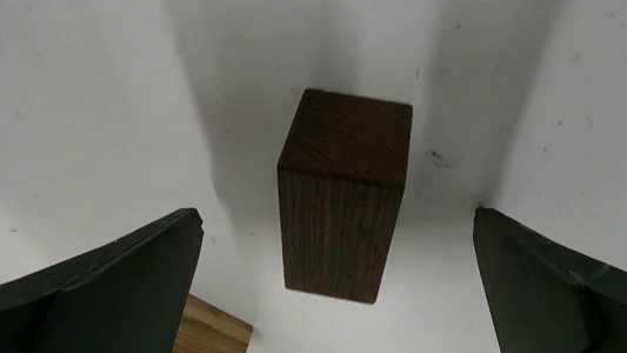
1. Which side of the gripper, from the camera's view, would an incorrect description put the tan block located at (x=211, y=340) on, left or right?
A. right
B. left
A
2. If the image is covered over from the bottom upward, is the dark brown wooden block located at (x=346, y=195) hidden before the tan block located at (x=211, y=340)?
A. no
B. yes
A
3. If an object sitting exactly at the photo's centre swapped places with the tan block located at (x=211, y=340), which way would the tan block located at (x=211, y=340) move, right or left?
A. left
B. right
B
